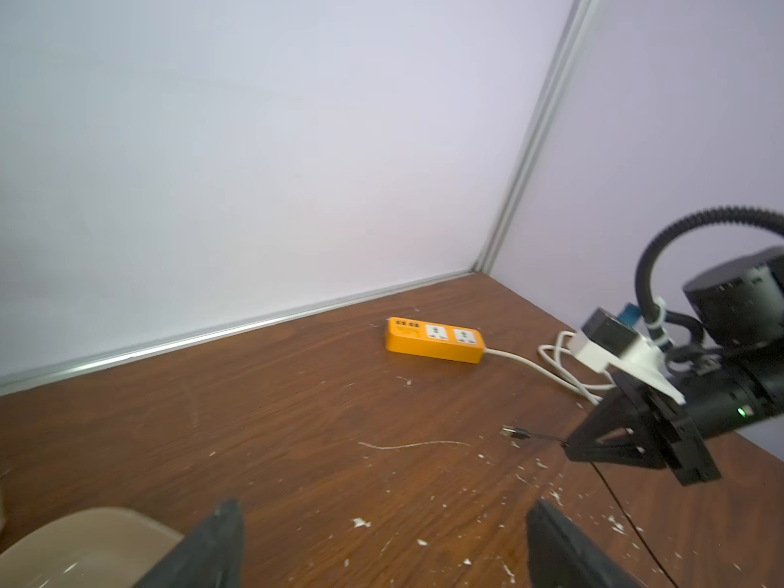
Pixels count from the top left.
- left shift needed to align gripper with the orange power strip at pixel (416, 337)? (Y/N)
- N
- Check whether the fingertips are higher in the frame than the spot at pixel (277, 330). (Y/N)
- N
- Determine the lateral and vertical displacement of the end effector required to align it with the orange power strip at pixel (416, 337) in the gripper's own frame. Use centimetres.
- 5.3 centimetres right and 16.9 centimetres down
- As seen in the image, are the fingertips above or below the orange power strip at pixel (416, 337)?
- below
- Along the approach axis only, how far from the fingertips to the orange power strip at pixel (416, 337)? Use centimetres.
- 38.5 centimetres
